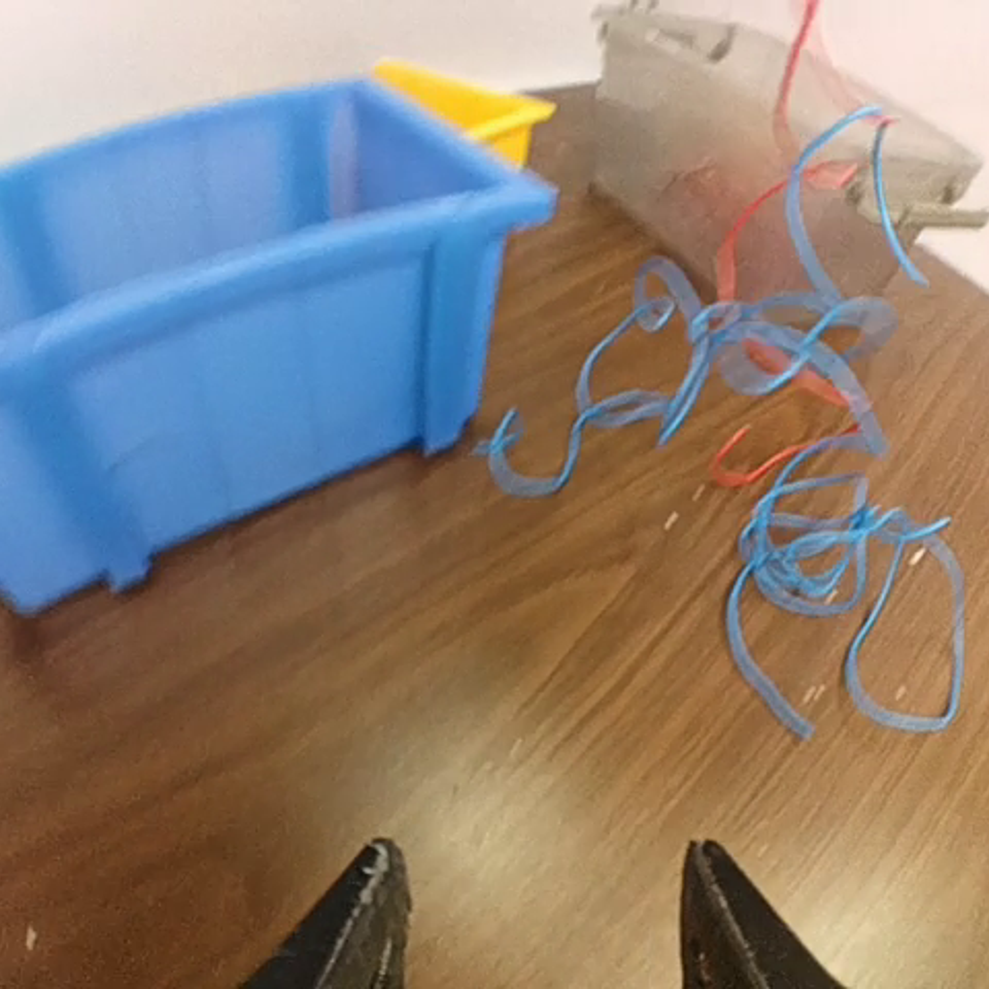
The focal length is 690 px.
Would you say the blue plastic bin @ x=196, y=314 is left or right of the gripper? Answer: left
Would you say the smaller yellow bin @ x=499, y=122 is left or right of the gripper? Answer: left
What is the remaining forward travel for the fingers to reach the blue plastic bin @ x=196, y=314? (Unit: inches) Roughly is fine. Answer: 5
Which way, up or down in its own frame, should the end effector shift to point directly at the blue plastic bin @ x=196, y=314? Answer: up
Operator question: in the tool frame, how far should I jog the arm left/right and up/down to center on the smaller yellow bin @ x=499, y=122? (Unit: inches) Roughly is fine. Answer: left 1, up 6
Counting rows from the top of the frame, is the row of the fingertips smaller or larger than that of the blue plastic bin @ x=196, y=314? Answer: larger
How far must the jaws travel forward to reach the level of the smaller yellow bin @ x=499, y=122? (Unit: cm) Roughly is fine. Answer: 33
